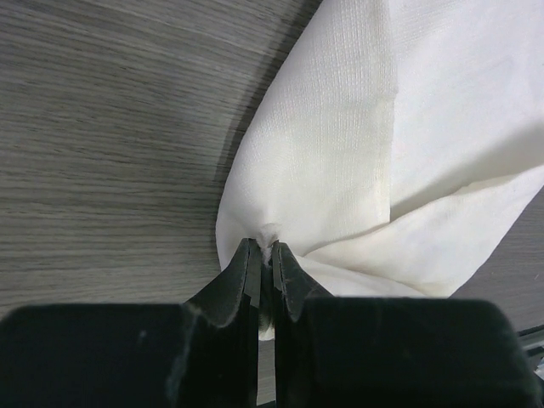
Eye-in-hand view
The distance between the lens and the cloth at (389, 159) is 18.9 cm.
From the hand's current position, the cloth is to the right.
